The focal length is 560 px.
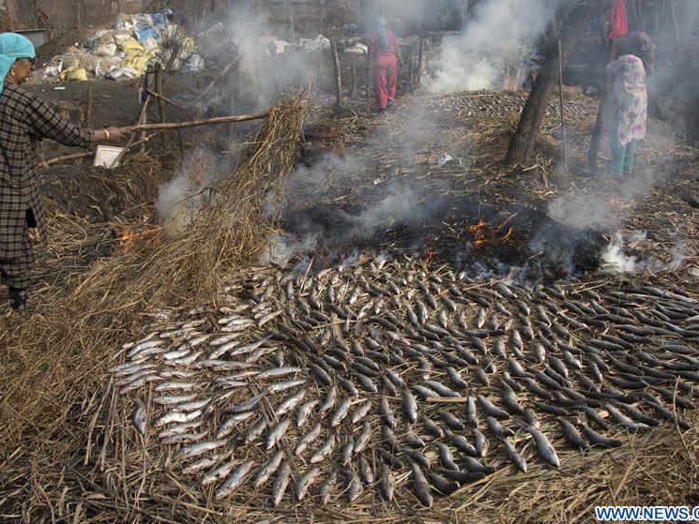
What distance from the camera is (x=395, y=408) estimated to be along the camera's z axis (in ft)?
12.8

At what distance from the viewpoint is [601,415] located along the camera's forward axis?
3.79 m

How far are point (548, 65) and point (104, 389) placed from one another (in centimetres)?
716

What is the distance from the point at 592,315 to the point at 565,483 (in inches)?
86.6

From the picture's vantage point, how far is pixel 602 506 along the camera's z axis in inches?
125

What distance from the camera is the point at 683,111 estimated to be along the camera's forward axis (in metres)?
11.9

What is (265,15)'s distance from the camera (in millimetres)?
21402

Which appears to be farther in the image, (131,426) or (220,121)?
(220,121)

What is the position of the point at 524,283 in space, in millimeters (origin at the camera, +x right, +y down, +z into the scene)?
(1754, 218, 5718)

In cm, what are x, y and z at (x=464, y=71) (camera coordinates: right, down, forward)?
(334, -554, 1639)

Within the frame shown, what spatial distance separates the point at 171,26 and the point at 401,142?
30.7 feet

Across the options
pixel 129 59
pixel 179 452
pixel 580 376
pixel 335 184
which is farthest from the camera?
pixel 129 59

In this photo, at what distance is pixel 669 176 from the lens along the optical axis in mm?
8912

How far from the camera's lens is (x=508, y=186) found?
8.14 metres

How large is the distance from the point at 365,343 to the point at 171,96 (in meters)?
10.8

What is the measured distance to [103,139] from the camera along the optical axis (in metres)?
4.77

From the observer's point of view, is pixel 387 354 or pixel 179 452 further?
pixel 387 354

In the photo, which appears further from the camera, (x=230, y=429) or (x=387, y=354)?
(x=387, y=354)

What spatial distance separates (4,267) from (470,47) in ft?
52.0

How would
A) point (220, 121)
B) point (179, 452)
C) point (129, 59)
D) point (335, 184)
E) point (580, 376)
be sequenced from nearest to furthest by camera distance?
point (179, 452) → point (580, 376) → point (220, 121) → point (335, 184) → point (129, 59)

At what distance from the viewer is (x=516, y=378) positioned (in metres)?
4.19

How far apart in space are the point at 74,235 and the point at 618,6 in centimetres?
1242

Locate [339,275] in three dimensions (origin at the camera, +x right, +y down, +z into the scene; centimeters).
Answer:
(-11, 13, 562)
